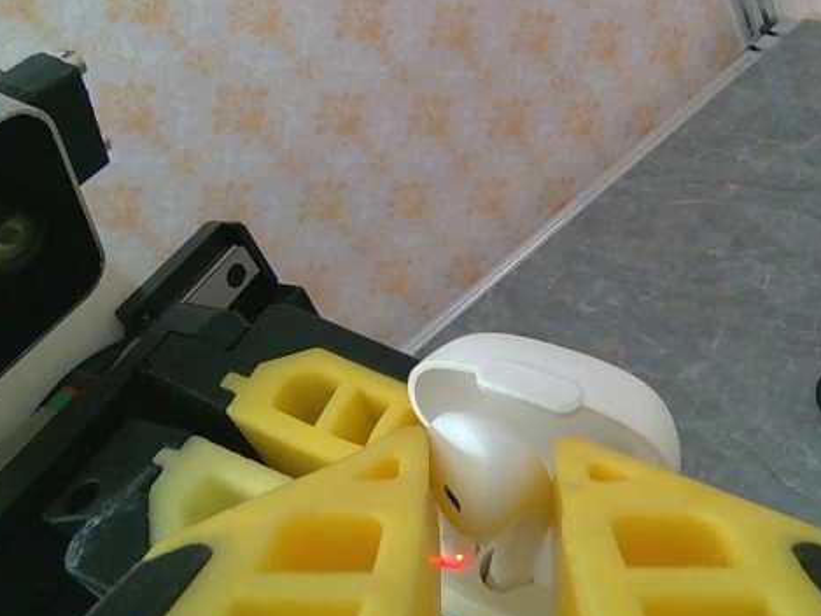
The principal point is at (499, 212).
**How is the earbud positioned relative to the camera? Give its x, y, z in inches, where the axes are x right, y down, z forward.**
(0.0, 1.3, 3.3)

